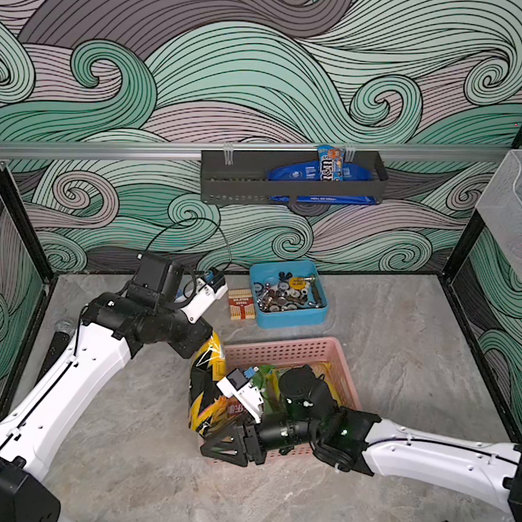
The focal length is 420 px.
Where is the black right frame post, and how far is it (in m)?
(465, 234), 1.156 m
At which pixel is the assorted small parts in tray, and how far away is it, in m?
(289, 293), 1.173 m
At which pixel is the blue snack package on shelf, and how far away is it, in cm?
(330, 166), 91.5 cm
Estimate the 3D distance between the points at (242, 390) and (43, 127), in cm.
74.2
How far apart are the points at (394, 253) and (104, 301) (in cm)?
94.7
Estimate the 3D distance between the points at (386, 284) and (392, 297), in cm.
4.8
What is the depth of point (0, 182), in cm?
101.4
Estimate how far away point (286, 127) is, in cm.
95.0
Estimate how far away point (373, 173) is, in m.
0.963
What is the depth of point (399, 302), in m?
1.177
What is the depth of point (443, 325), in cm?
112.0
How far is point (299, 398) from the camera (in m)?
0.598
